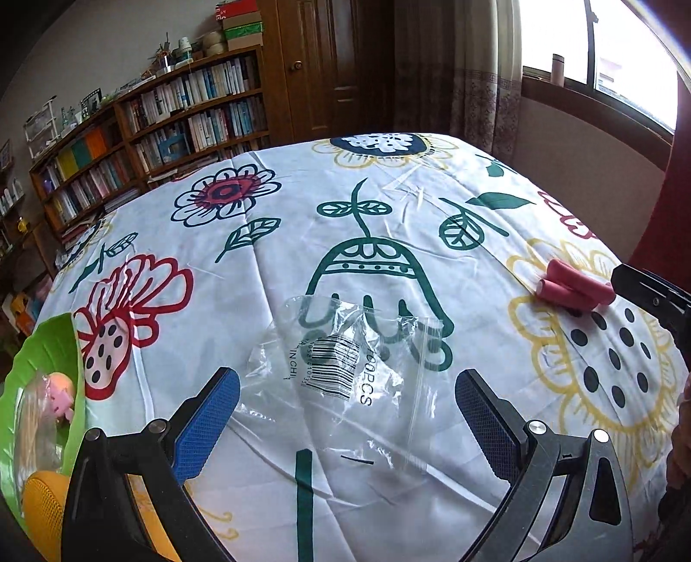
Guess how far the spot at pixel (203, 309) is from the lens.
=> 6.8 inches
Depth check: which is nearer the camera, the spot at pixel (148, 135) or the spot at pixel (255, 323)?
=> the spot at pixel (255, 323)
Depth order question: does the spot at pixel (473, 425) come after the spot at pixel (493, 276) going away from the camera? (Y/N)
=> N
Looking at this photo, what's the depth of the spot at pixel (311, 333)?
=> 6.2 inches
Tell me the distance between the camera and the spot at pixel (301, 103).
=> 50.7 inches
